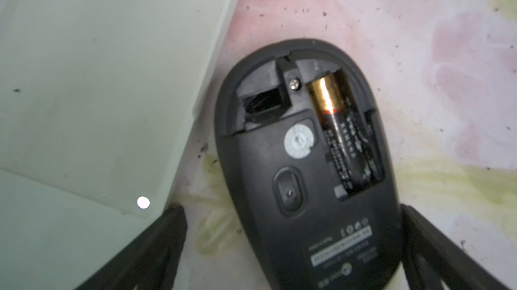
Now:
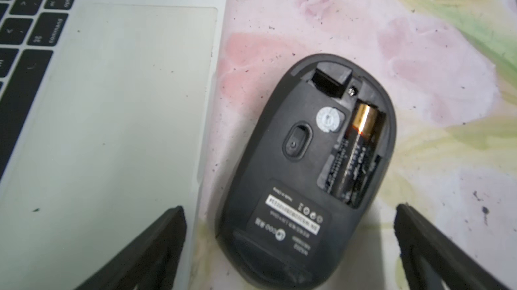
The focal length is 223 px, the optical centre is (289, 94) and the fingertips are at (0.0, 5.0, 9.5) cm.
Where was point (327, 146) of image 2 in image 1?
[319, 161]
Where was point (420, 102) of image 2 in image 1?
[451, 127]
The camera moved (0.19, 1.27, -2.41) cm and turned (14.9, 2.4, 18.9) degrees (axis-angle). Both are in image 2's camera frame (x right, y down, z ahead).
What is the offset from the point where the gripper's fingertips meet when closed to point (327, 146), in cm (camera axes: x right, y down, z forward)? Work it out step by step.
Match in image 1: (319, 161)
Lens distortion: small
Without the rotation = (319, 161) rotated by (-14.9, -2.4, -18.9) degrees = (345, 215)
Disparity in y = 215 - 146 = 69 px
Pixels from centre = 215 - 94 = 121 px
Depth = (focal length * move down - pixels from centre * move ahead) / disparity = (223 * 1.27 - 121 * (-2.41)) / 69 = (283.21 - (-291.61)) / 69 = 574.82 / 69 = 8.3 cm
Right of the camera = (x - centre x) * depth / focal length = (327 - 289) * 8.3 / 223 = 1.4 cm
Down from the camera = (y - centre y) * depth / focal length = (146 - 94) * 8.3 / 223 = 1.9 cm
Offset = (right, down, depth) - fingertips = (1.4, 1.9, 8.3) - (0.0, 5.0, 9.5) = (1.4, -3.1, -1.2) cm
Would closing now pinch that exact spot? no
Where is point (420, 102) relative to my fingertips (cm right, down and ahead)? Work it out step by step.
Match in image 1: (451, 127)
Lens distortion: small
Without the rotation = (451, 127) rotated by (-14.9, -2.4, -18.9) degrees = (455, 131)
Disparity in x = 455 - 420 = 35 px
Pixels from centre = 455 - 289 = 166 px
Depth = (focal length * move right - pixels from centre * move ahead) / disparity = (223 * 0.19 - 166 * (-2.41)) / 35 = (42.37 - (-400.06)) / 35 = 442.43 / 35 = 12.6 cm
Right of the camera = (x - centre x) * depth / focal length = (420 - 289) * 12.6 / 223 = 7.4 cm
Down from the camera = (y - centre y) * depth / focal length = (102 - 94) * 12.6 / 223 = 0.5 cm
Offset = (right, down, depth) - fingertips = (7.4, 0.5, 12.6) - (0.0, 5.0, 9.5) = (7.4, -4.5, 3.1) cm
Would closing now pinch that exact spot? no
